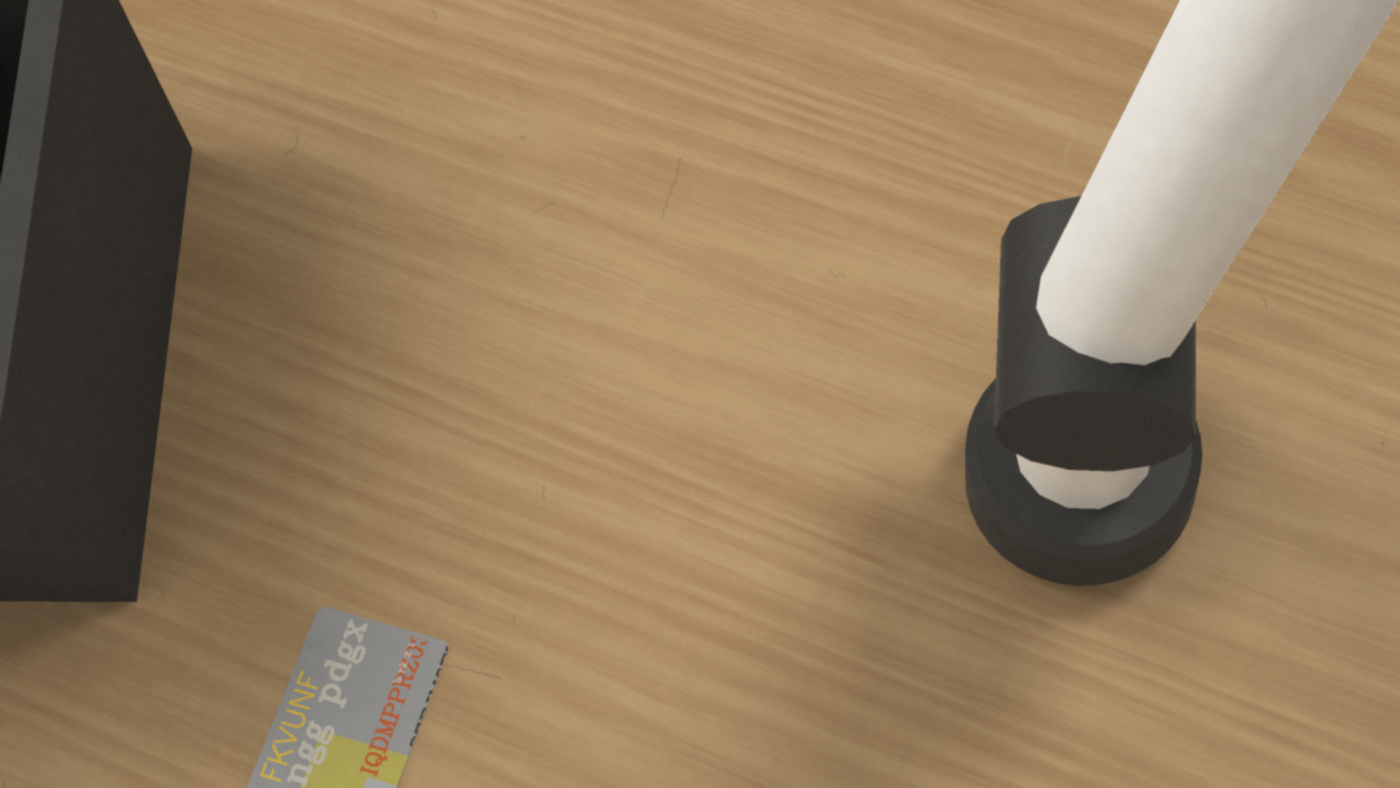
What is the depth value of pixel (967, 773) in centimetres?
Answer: 100.9 cm
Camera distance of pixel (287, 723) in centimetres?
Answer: 103.7 cm
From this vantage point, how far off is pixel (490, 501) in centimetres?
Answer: 106.9 cm
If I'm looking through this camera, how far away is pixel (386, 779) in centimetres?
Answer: 102.5 cm
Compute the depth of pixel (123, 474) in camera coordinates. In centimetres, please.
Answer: 104.7 cm
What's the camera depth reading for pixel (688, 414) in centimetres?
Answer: 107.8 cm
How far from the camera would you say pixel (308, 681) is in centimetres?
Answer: 104.3 cm
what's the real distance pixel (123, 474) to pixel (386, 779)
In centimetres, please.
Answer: 15.3 cm
